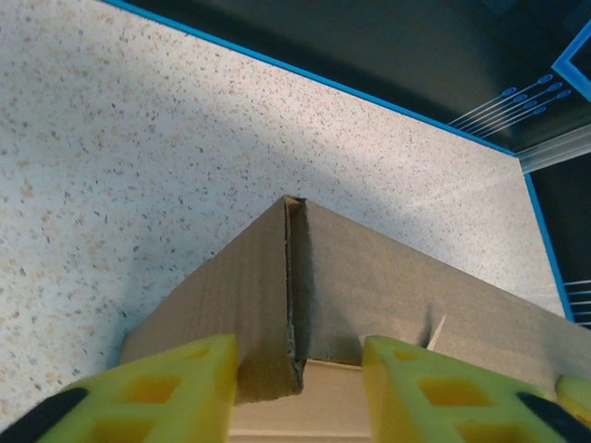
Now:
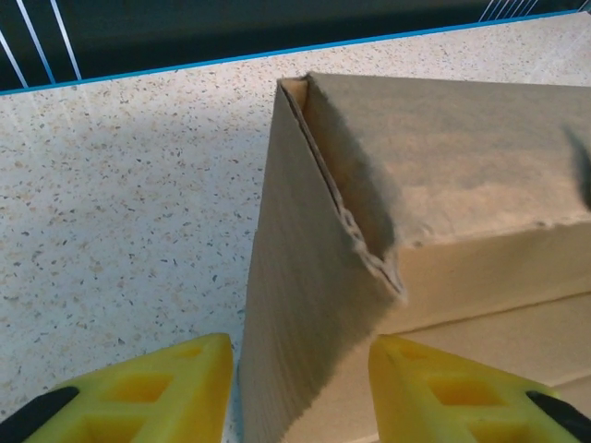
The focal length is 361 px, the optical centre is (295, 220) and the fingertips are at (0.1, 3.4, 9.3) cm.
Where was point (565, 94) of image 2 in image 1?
[446, 275]
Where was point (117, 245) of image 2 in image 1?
[57, 178]
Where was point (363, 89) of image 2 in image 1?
[332, 231]
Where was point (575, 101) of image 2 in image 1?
[448, 285]
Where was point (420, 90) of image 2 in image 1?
[365, 244]
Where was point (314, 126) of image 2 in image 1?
[293, 240]
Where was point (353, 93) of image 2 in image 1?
[325, 232]
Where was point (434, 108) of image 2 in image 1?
[367, 264]
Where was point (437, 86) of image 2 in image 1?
[377, 241]
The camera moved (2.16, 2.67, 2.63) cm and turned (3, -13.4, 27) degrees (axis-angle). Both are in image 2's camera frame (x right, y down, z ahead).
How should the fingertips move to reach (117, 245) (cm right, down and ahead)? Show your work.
In image 1: (57, 178)
Lens distortion: small
With the camera's turn undone = (57, 178) rotated by (-3, 13.4, -27) degrees = (171, 282)
Disparity in x = 171 - 117 = 54 px
Pixels from centre = 171 - 295 = -124 px
Depth = (focal length * move right - pixels from centre * move ahead) / disparity = (361 * 2.16 - (-124) * 2.63) / 54 = (779.76 - (-326.12)) / 54 = 1105.88 / 54 = 20.5 cm
Right of the camera = (x - centre x) * depth / focal length = (117 - 295) * 20.5 / 361 = -10.1 cm
Down from the camera = (y - centre y) * depth / focal length = (245 - 220) * 20.5 / 361 = 1.4 cm
Offset = (right, down, depth) - fingertips = (-10.1, 1.4, 20.5) - (0.1, 3.4, 9.3) = (-10.2, -2.0, 11.2) cm
Would closing now pinch that exact spot? no
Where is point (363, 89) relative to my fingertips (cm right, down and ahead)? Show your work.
In image 1: (332, 231)
Lens distortion: small
With the camera's turn undone = (332, 231) rotated by (-3, 13.4, -27) degrees = (424, 211)
Disparity in y = 211 - 89 = 122 px
Pixels from centre = 211 - 220 = -9 px
Depth = (focal length * move down - pixels from centre * move ahead) / disparity = (361 * 2.67 - (-9) * 2.63) / 122 = (963.87 - (-23.67)) / 122 = 987.54 / 122 = 8.1 cm
Right of the camera = (x - centre x) * depth / focal length = (363 - 295) * 8.1 / 361 = 1.5 cm
Down from the camera = (y - centre y) * depth / focal length = (89 - 220) * 8.1 / 361 = -2.9 cm
Offset = (right, down, depth) - fingertips = (1.5, -2.9, 8.1) - (0.1, 3.4, 9.3) = (1.4, -6.3, -1.2) cm
Would closing now pinch that exact spot? no
